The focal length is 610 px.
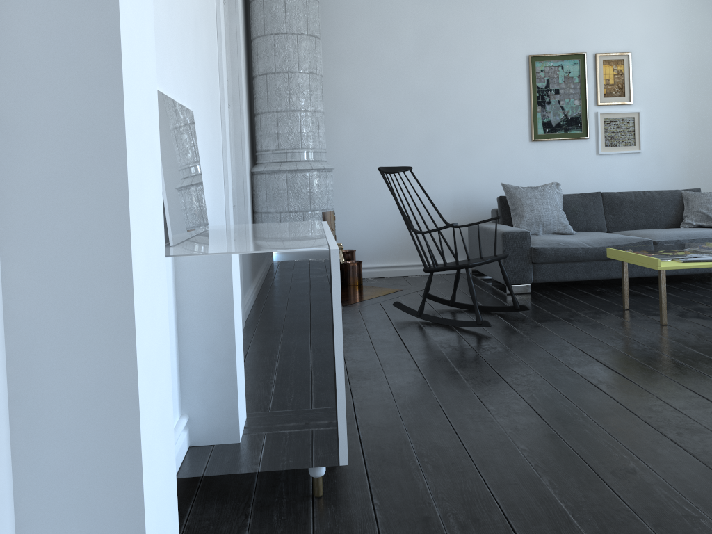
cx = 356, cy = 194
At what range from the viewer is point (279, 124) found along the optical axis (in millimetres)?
5012

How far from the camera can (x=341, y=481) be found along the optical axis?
1877 mm

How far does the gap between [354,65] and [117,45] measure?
481 cm

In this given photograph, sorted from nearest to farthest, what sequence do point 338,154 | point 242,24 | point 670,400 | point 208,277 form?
point 208,277
point 670,400
point 242,24
point 338,154

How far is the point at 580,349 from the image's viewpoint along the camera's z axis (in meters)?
3.16

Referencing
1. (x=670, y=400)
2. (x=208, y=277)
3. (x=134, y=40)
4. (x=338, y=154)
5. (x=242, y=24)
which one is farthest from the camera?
(x=338, y=154)

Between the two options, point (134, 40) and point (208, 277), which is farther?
point (208, 277)

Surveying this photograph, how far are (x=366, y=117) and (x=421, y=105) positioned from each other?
52 cm

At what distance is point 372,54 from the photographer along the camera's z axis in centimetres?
568

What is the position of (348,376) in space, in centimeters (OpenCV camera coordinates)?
(-4, 87, 292)

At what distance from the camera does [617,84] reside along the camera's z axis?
5.86 metres

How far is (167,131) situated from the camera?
2049 mm

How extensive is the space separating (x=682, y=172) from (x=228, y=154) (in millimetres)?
4575

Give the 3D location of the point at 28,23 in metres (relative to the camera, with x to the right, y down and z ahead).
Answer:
(-0.51, -0.26, 0.95)

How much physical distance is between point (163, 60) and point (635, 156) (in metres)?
5.04

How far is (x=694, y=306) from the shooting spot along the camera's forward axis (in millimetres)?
3995

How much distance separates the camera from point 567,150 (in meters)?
5.84

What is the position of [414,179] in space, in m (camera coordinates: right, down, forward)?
(0.54, -0.13, 5.73)

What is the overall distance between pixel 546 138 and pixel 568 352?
10.2ft

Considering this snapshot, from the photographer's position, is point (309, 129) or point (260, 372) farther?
point (309, 129)

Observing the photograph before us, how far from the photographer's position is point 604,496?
172cm

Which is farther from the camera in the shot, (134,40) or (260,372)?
(260,372)

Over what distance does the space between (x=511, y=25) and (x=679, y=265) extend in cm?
306
